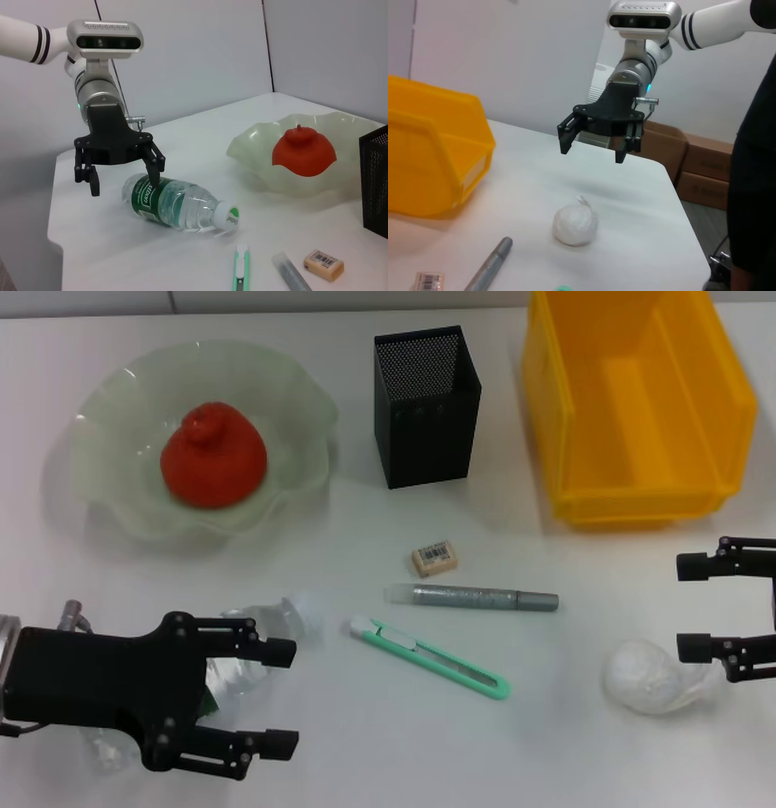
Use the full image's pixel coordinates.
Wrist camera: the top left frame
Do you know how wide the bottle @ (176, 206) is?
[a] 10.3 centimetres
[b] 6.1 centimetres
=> [b]
